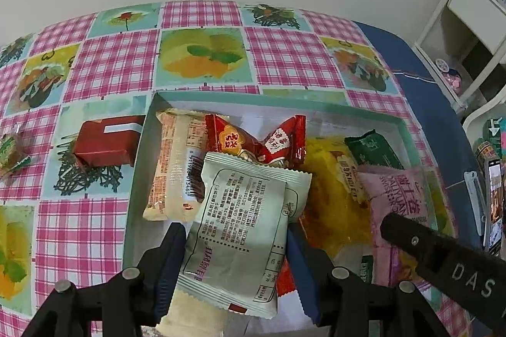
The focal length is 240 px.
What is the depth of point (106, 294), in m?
0.06
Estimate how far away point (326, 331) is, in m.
0.16
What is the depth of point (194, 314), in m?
0.12
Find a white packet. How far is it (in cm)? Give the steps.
Position in the image: (234, 248)
Endpoints: (191, 223), (285, 245)
Span in the image = √((285 - 191)² + (245 - 223)²) = 97 px
Real span ≈ 4.9 cm
Distance = focal length × real span / span in the image = 240 × 4.9 / 97 = 12.1 cm
